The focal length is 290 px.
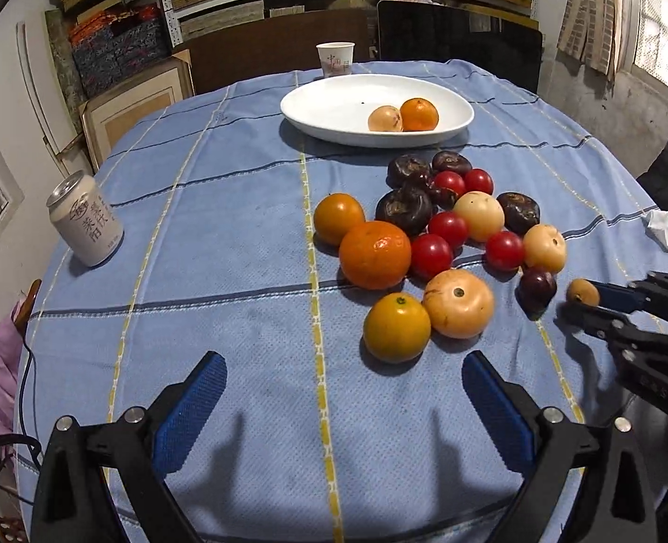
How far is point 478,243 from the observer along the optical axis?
8.21 inches

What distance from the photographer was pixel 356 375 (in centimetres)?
15.6

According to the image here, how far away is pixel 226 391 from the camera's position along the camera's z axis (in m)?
0.154

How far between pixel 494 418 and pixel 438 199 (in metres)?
0.179

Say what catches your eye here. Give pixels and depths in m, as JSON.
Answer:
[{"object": "yellow-orange citrus", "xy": [397, 327], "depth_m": 0.140}]

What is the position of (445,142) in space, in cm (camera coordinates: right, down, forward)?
(13.5, -15.8, 30.9)

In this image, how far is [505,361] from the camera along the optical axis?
149 millimetres

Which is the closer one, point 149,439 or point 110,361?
point 149,439

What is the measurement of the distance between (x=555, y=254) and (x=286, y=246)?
0.671 ft

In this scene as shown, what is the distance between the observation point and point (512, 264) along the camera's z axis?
7.00 inches

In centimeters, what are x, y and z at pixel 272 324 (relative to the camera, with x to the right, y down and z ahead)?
(-4.0, 3.4, 18.1)

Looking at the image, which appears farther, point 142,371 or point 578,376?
point 142,371

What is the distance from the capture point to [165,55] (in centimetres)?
89.3

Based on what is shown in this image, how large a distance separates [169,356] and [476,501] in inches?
8.19

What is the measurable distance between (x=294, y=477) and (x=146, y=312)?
0.537 ft

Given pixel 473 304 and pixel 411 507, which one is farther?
pixel 473 304

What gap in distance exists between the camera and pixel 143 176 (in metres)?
0.325

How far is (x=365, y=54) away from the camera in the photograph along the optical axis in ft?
3.491
